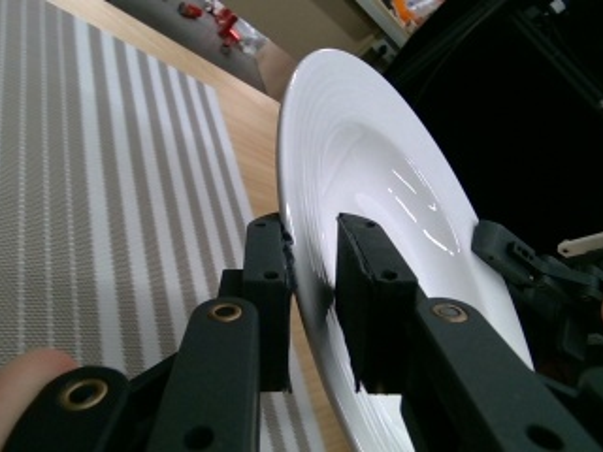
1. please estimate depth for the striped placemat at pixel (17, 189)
8.4 in.
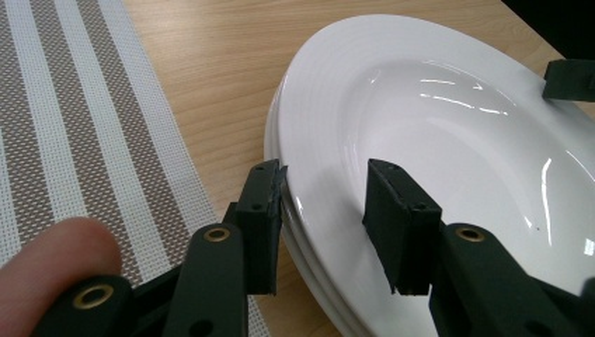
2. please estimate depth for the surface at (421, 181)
6.7 in.
